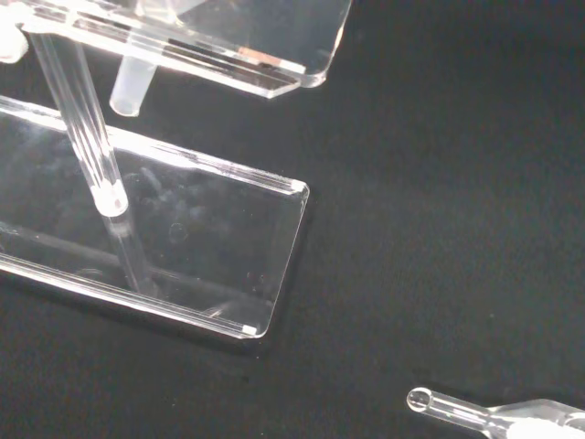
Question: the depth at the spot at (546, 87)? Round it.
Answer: The camera is 38 cm from the spot at (546, 87).

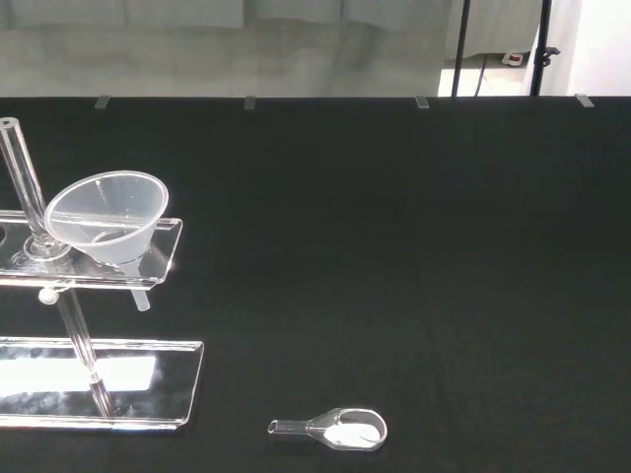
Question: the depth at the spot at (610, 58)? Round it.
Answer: The camera is 132 cm from the spot at (610, 58).

